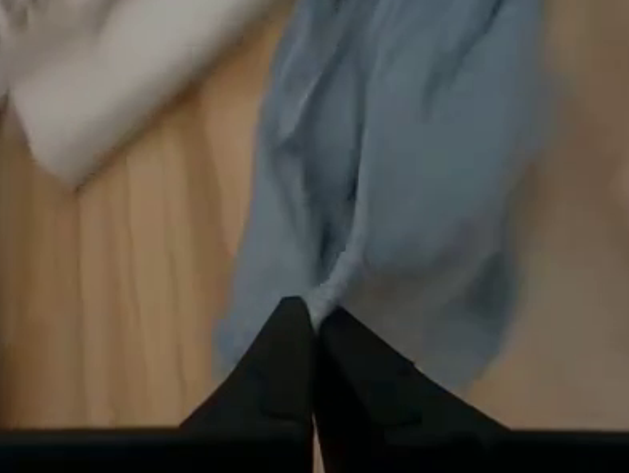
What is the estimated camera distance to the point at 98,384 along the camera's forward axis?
39.3 cm

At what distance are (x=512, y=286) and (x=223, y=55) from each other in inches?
11.97

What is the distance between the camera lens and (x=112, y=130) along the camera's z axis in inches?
17.48

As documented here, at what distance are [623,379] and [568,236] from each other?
81mm

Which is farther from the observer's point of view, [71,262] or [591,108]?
[71,262]

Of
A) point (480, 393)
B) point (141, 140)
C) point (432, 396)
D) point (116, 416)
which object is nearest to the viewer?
point (432, 396)

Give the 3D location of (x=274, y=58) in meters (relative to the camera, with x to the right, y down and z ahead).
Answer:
(-0.034, -0.147, 0.426)

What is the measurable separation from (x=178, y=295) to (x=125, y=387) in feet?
0.262

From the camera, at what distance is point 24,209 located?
1.600 feet

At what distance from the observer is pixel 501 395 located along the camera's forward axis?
296mm

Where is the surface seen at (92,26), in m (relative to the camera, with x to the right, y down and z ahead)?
(-0.222, -0.209, 0.497)

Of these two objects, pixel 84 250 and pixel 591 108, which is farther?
pixel 84 250

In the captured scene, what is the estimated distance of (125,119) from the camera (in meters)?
0.442

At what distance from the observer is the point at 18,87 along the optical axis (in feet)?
1.611

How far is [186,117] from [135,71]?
2.43 inches

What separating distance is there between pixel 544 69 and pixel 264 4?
0.227 metres

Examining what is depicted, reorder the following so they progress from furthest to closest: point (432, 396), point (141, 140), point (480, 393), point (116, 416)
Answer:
point (141, 140) → point (116, 416) → point (480, 393) → point (432, 396)

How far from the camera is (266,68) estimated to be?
433mm

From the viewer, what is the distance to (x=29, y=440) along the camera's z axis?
3.3 centimetres

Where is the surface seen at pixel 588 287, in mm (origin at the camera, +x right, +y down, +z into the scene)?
(150, 28, 298)

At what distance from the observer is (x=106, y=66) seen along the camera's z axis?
0.463m

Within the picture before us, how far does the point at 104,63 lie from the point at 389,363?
476mm

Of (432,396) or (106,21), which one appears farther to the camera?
(106,21)
